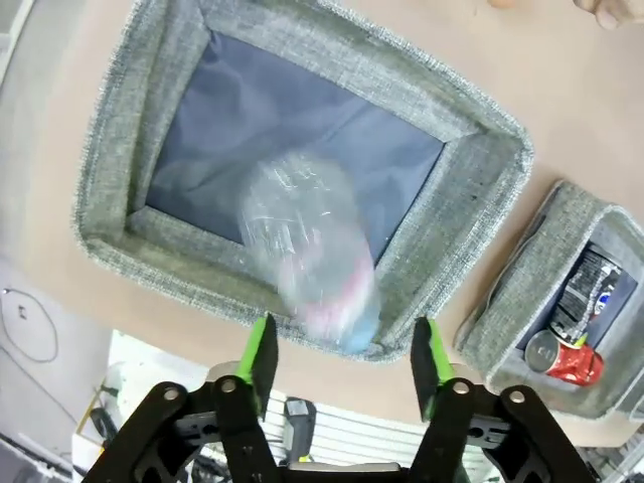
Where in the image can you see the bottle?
(307, 252)

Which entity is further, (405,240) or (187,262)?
(405,240)

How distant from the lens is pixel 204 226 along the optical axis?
11.96 inches

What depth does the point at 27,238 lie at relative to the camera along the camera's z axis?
29.3 centimetres

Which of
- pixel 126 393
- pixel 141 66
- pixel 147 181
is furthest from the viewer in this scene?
pixel 126 393

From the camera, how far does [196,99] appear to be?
26.3 cm

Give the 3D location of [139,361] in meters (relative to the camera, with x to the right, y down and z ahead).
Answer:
(-0.289, 0.179, 0.499)

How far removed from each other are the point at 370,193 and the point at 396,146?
0.150 feet

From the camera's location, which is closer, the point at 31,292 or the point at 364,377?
the point at 364,377

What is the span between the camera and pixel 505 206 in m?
0.24

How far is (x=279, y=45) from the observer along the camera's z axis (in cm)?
25.1

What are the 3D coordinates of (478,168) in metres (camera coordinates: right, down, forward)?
(0.126, -0.064, 0.278)

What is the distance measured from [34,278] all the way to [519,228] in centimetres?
51.9

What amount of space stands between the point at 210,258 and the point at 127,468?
25.1 centimetres

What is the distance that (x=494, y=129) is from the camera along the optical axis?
24.4cm

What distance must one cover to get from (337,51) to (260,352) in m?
0.23

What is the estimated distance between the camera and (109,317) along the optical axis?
13.09 inches

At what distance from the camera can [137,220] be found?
0.944ft
